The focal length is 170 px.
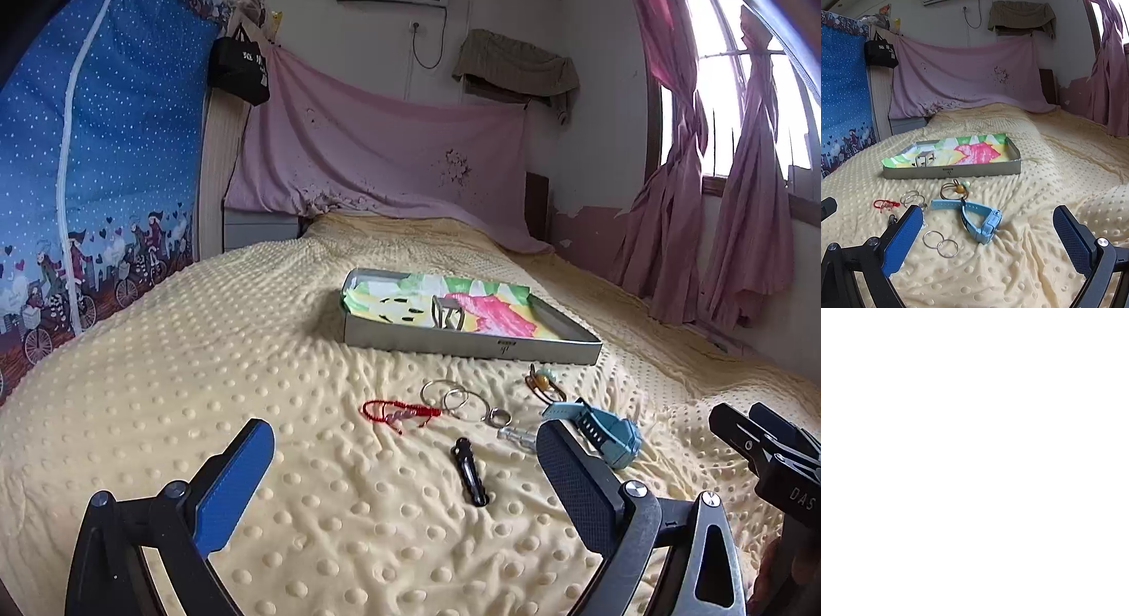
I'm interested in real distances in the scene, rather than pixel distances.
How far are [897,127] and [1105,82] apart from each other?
1886 millimetres

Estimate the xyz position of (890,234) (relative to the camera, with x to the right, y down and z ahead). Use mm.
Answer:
(-46, 43, 73)

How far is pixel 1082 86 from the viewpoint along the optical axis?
1163mm

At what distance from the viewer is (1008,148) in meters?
0.531

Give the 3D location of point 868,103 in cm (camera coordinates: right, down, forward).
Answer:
(-95.2, -45.7, 118.4)

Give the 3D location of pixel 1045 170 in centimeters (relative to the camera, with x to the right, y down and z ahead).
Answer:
(16.8, 3.9, 36.6)

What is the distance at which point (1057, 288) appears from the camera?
11.9 centimetres

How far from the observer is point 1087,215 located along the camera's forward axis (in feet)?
0.737

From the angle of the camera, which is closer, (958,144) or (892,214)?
(892,214)

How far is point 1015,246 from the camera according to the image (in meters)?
0.184

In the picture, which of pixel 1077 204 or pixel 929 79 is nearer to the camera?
pixel 1077 204

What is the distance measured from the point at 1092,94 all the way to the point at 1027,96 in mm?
897

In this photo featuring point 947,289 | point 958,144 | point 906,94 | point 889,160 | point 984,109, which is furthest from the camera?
point 906,94

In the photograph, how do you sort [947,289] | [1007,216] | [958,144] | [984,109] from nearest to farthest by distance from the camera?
[947,289], [1007,216], [958,144], [984,109]

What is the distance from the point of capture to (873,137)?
50.15 inches

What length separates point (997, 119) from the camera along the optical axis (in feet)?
3.613

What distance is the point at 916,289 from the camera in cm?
12.0

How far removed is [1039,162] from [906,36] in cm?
235.5

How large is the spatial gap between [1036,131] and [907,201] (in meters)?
0.696

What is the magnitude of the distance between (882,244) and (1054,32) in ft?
7.388

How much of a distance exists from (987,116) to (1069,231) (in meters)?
1.236

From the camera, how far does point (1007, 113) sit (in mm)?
1278

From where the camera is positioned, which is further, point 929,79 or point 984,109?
point 929,79
